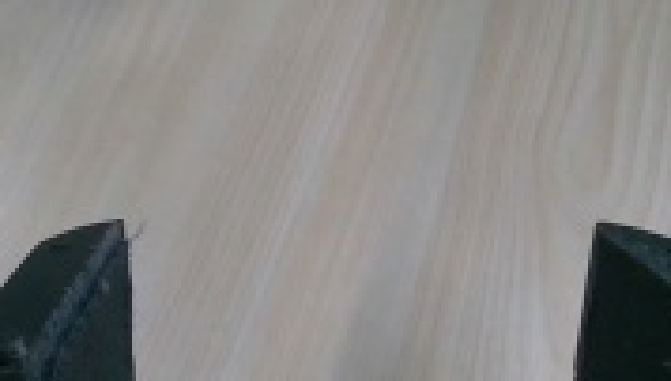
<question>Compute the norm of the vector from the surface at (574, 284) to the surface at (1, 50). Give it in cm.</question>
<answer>I'd say 16.7 cm.</answer>
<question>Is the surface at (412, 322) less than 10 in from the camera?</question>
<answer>yes</answer>
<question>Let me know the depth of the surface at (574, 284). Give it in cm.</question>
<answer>19.5 cm from the camera.</answer>
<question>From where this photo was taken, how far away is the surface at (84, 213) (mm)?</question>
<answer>Estimated at 200 mm.</answer>
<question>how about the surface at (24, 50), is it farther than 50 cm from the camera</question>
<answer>no</answer>
